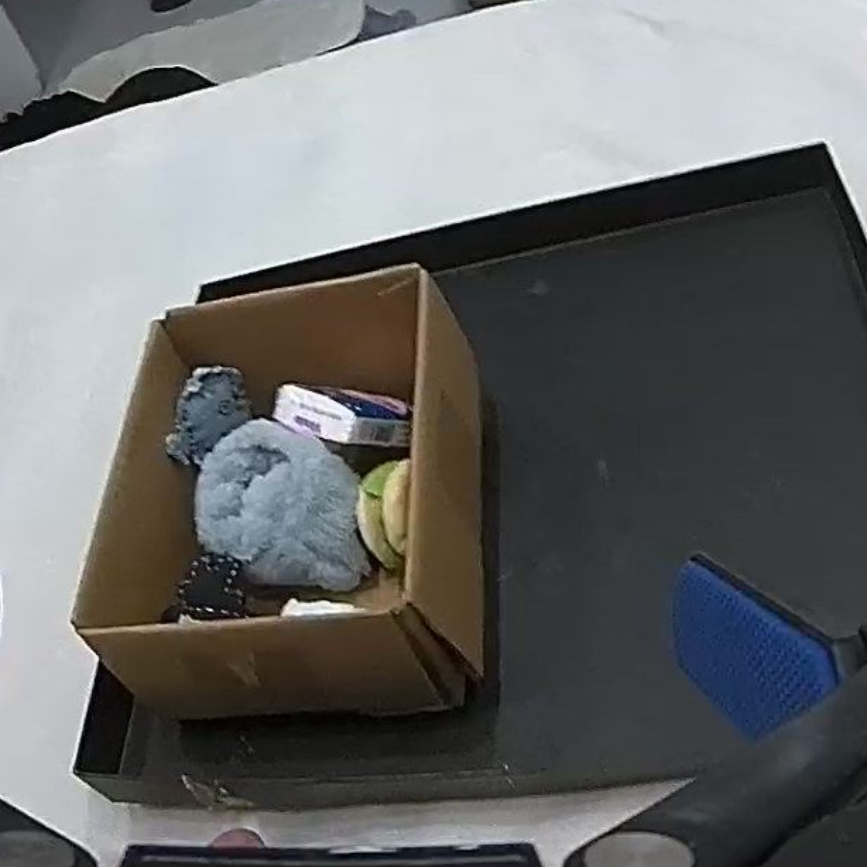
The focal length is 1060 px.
[request] To move the black tray located at (692, 355) to the centre of the picture, should it be slid left or right?
[reply] left
[request] Is the arm more likely to bump nearby things while moving the cardboard box located at (386, 335) than while moving the fluffy blue plush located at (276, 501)?
[reply] yes
[request] Would it be a mistake to say the cardboard box located at (386, 335) is bigger than the fluffy blue plush?
[reply] no
